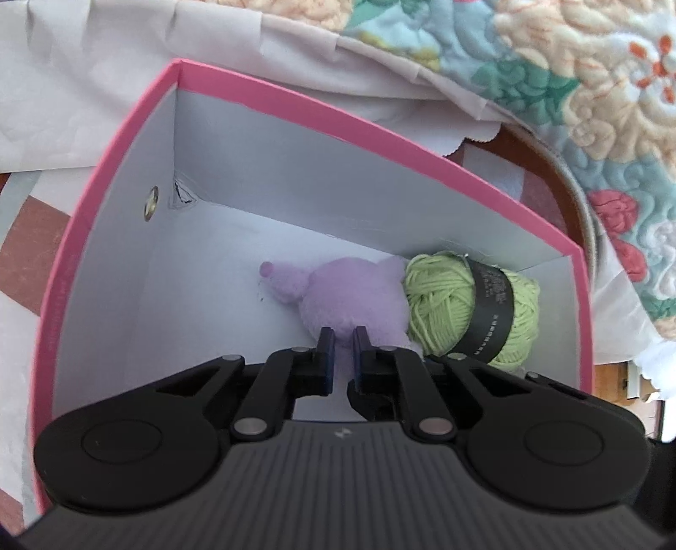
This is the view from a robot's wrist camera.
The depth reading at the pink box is 16.3 centimeters.
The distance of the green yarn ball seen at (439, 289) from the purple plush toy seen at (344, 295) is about 5.8 centimeters.
